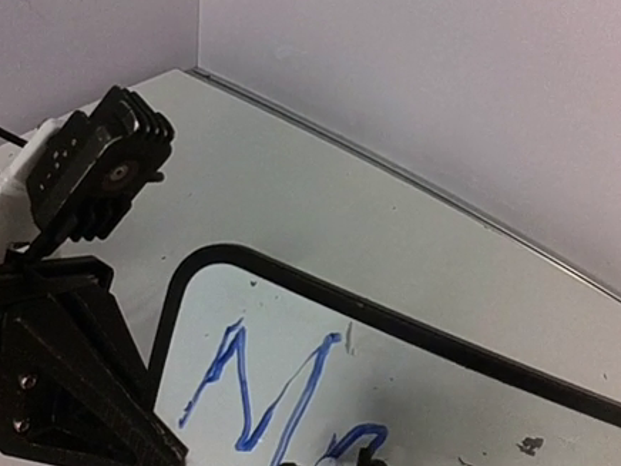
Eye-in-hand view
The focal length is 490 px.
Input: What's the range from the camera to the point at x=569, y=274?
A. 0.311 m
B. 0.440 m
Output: B
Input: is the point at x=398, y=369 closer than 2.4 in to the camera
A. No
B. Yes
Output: A
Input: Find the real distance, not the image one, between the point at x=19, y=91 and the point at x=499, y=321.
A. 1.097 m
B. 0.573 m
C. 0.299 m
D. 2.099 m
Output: B
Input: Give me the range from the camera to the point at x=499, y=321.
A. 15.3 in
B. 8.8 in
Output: A
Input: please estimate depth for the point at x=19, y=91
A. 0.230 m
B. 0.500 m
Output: B
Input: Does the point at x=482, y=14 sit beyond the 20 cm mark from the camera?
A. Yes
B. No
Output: A
